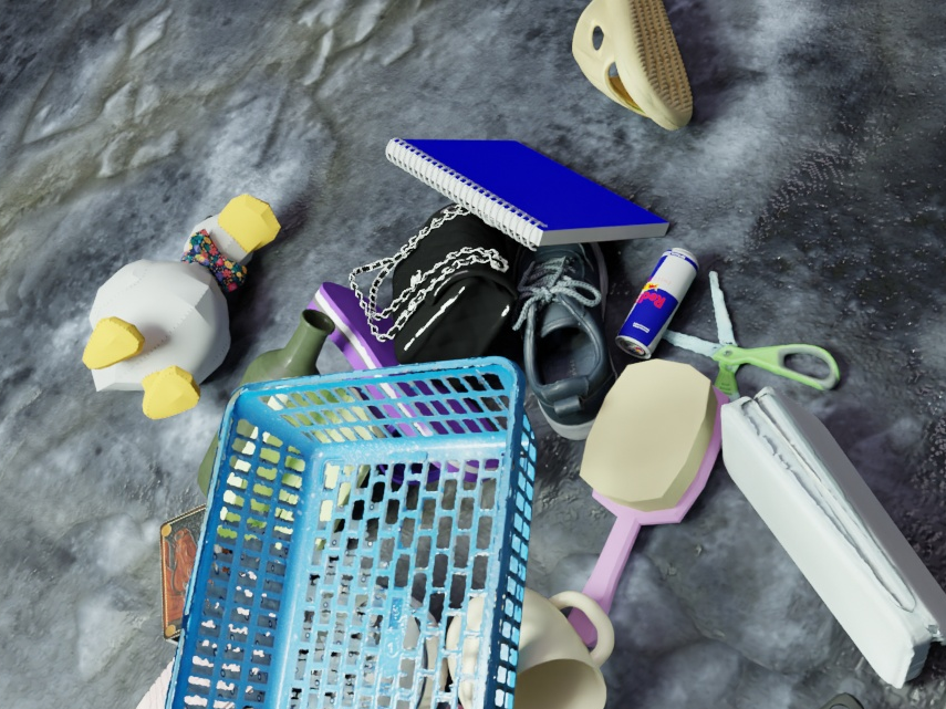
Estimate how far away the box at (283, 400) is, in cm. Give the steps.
Edges: (204, 457), (399, 436)
Real size ≈ 16.6 cm
Size in the image = √((399 - 204)² + (457 - 436)²) = 196 px
Focal length ≈ 1020 px
Distance from the camera = focal length × real size / size in the image = 1020 × 16.6 / 196 = 86.4 cm
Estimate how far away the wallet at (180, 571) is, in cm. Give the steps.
Edges: (194, 507), (167, 639)
Real size ≈ 12.6 cm
Size in the image = √((194 - 167)² + (639 - 507)²) = 135 px
Distance from the camera = focal length × real size / size in the image = 1020 × 12.6 / 135 = 95.2 cm
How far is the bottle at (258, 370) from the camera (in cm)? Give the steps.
Edges: (334, 323), (198, 472)
Real size ≈ 18.0 cm
Size in the image = √((334 - 198)² + (472 - 323)²) = 202 px
Distance from the camera = focal length × real size / size in the image = 1020 × 18.0 / 202 = 90.9 cm
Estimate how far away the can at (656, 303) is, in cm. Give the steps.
Edges: (686, 250), (629, 354)
Real size ≈ 9.9 cm
Size in the image = √((686 - 629)² + (354 - 250)²) = 119 px
Distance from the camera = focal length × real size / size in the image = 1020 × 9.9 / 119 = 84.9 cm
